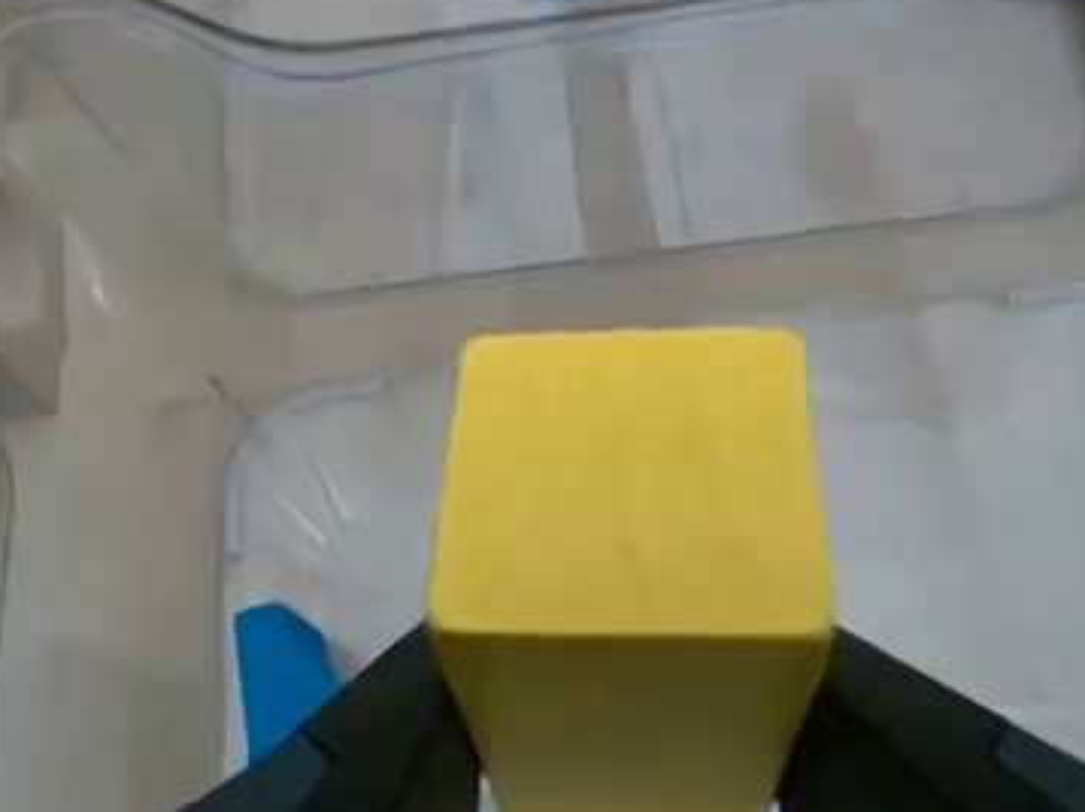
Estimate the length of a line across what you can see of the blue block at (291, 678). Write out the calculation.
Real size ≈ 1.7 cm
Edges: (240, 687), (333, 671)
Apparent size = √((333 − 240)² + (687 − 671)²) = 94 px
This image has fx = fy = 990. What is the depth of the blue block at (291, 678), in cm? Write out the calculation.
Depth = focal length × real size / apparent size = 990 × 1.7 / 94 = 17.9 cm
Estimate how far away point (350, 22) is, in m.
0.279
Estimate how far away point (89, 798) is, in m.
0.205
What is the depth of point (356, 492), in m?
0.225
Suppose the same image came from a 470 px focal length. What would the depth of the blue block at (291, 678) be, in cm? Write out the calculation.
Depth = focal length × real size / apparent size = 470 × 1.7 / 94 = 8.5 cm
